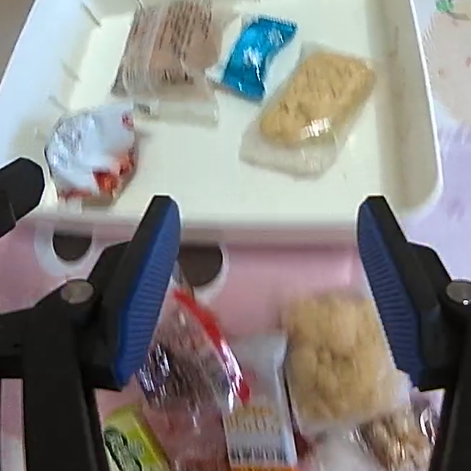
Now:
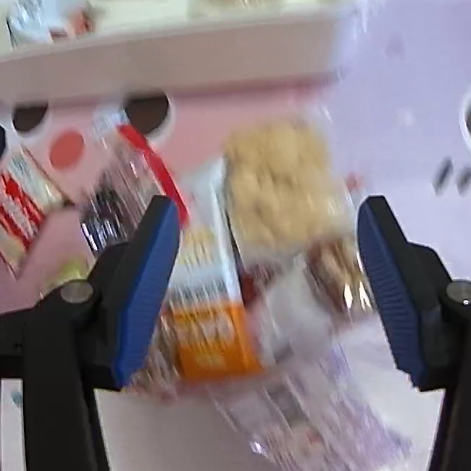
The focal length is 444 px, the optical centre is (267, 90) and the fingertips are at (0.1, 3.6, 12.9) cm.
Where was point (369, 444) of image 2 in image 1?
out of view
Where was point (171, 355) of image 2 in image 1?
out of view
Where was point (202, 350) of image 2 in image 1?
out of view
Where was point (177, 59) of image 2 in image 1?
[232, 224]
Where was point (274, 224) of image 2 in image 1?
[332, 400]
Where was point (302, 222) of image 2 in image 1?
[359, 398]
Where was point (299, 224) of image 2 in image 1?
[356, 401]
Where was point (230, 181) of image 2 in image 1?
[290, 358]
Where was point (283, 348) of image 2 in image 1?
out of view
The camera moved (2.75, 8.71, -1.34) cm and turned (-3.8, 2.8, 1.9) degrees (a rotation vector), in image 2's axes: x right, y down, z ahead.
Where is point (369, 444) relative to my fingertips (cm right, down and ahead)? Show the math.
Same point in image 1: out of view, so can't triangulate
Depth ≈ 16.3 cm
Right of the camera ≈ 5.0 cm
Down from the camera ≈ 17.5 cm
Offset = (right, down, depth) − fingertips = (5.0, 17.5, 16.3) − (0.1, 3.6, 12.9) = (4.9, 13.9, 3.4) cm
Would the fingertips close on that exact spot? no
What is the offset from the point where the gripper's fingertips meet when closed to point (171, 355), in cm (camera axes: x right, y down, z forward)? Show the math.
Same point in image 1: out of view, so can't triangulate
Depth ≈ 20.2 cm
Right of the camera ≈ -5.1 cm
Down from the camera ≈ 14.1 cm
Offset = (right, down, depth) − fingertips = (-5.1, 14.1, 20.2) − (0.1, 3.6, 12.9) = (-5.2, 10.5, 7.3) cm
Would the fingertips close on that exact spot? no
